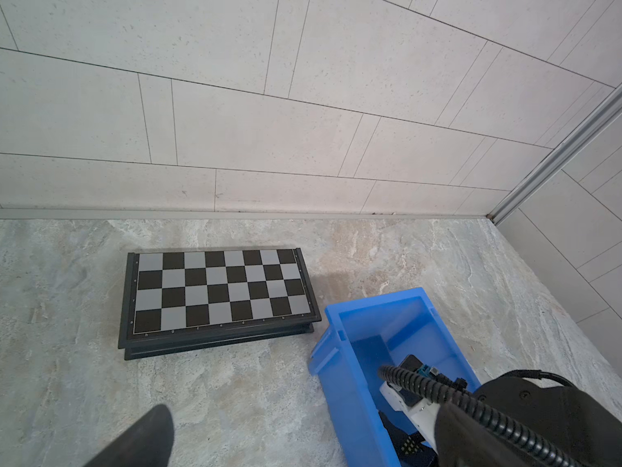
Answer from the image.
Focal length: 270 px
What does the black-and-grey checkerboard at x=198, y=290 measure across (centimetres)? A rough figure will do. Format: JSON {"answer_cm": 10}
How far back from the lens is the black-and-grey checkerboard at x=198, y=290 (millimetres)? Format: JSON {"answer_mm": 359}
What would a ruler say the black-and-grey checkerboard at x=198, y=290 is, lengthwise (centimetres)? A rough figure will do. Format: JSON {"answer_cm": 22}
